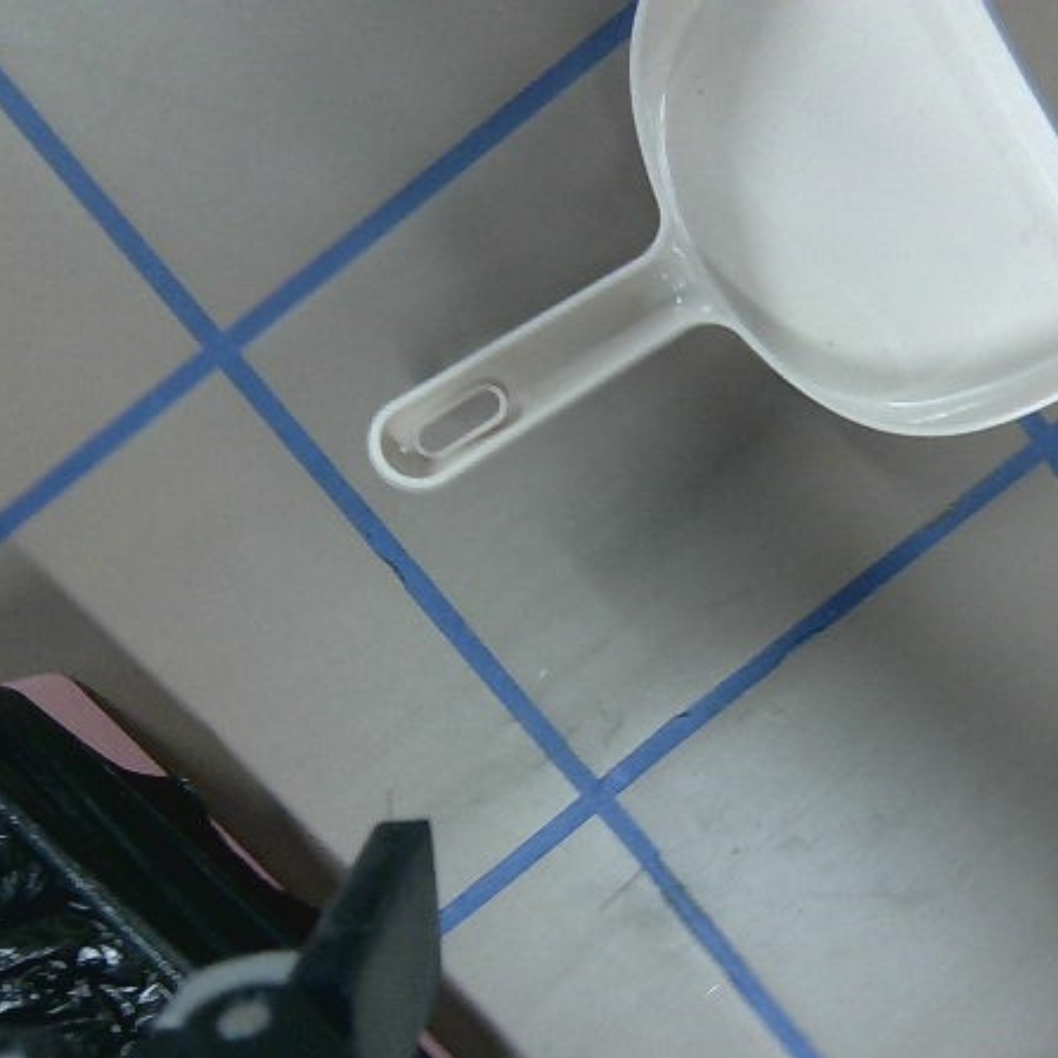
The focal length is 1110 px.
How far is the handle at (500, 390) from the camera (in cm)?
42.1
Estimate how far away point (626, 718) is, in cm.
47.0
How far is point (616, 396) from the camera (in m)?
0.452
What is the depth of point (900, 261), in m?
0.450
